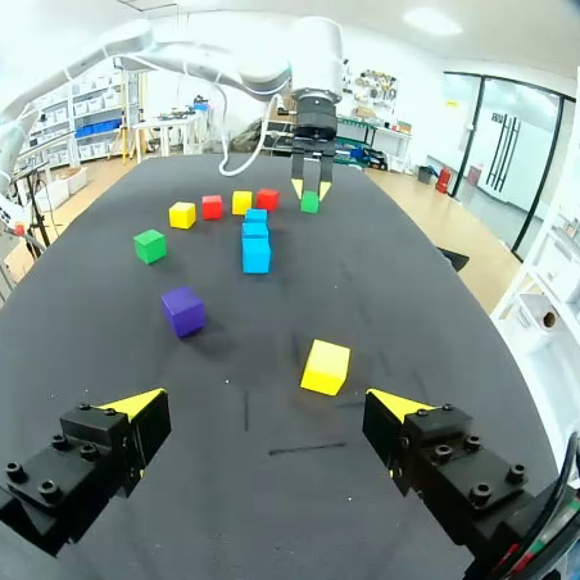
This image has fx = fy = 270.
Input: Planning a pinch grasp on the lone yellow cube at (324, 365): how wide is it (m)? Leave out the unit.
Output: 0.033
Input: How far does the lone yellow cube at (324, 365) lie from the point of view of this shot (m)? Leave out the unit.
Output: 0.195
